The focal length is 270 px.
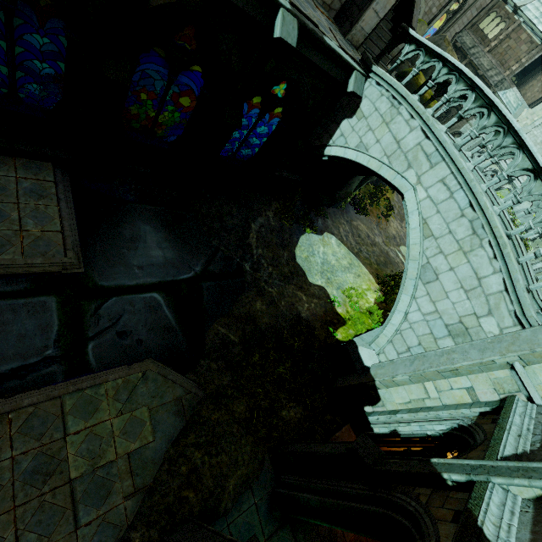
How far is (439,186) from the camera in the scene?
7527 mm

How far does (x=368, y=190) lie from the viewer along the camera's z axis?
21.3m

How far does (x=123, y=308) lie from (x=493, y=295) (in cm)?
967

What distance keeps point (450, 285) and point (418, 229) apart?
179 cm

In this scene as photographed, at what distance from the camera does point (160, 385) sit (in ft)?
22.5

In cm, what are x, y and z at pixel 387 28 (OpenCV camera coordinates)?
(460, -958, 1070)

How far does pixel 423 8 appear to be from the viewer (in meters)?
26.0

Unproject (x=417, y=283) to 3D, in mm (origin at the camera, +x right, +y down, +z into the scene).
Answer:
(4371, 365, 8062)

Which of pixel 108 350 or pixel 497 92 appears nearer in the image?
pixel 108 350

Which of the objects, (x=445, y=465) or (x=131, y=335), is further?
(x=131, y=335)

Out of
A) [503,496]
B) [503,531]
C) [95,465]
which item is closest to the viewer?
[503,531]

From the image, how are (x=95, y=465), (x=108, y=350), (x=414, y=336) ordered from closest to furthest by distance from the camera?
(x=95, y=465), (x=108, y=350), (x=414, y=336)

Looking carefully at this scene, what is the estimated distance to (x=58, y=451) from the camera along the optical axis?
530cm

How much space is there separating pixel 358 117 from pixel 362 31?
9.63 ft

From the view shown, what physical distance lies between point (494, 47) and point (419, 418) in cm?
4679

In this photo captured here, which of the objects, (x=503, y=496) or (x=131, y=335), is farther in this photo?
(x=131, y=335)

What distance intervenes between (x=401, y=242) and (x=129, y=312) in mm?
20208

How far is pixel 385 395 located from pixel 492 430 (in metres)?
3.22

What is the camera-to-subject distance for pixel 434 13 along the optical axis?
26938 mm

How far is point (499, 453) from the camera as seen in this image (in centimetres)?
460

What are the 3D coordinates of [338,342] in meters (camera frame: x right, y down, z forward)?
(2.71, 2.88, 10.89)

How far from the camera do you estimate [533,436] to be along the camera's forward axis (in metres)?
5.06

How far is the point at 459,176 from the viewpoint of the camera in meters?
7.12
